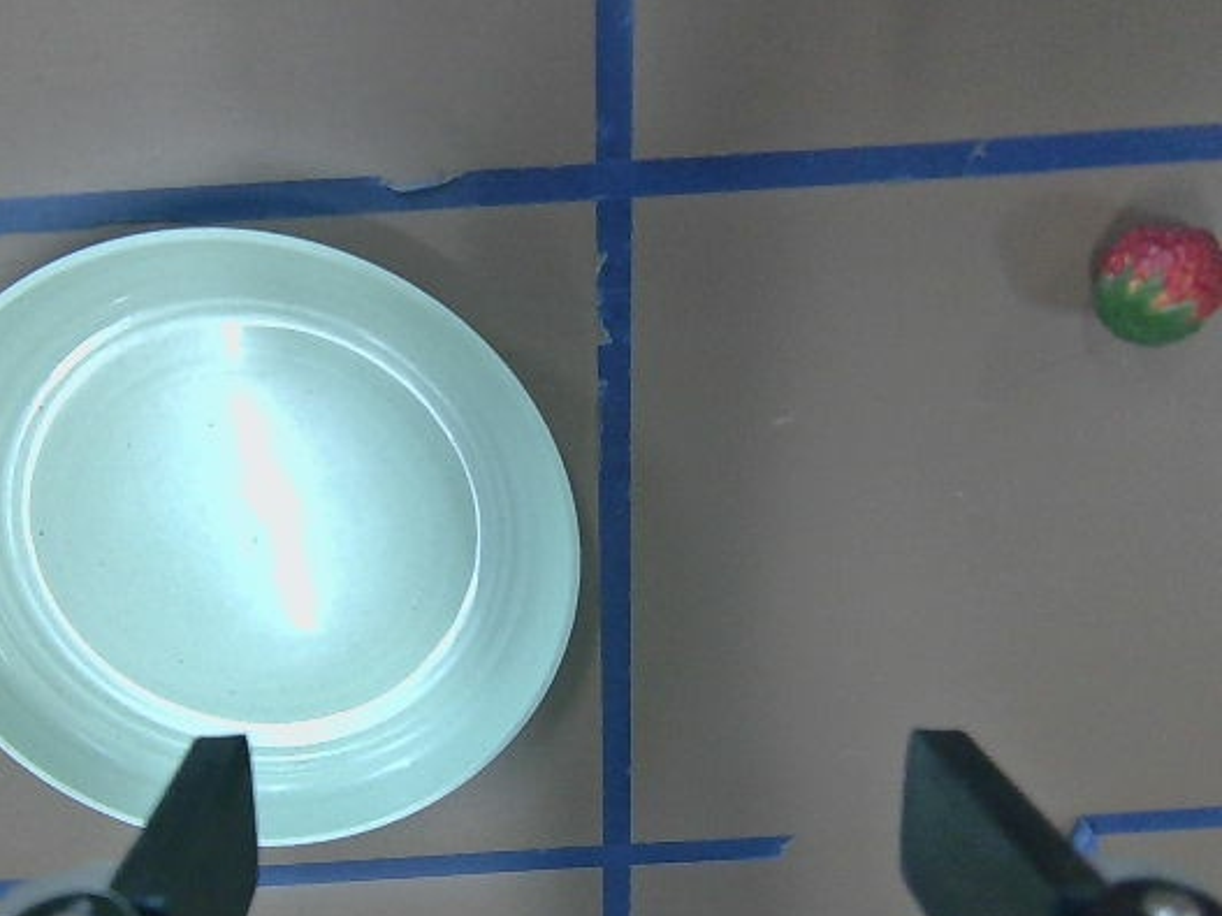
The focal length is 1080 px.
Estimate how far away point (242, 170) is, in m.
0.29
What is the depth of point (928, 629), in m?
0.35
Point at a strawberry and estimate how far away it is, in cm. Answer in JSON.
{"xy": [1158, 284], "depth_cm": 28.5}
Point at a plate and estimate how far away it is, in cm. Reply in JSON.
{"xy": [527, 615], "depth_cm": 33.1}
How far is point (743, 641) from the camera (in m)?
0.35
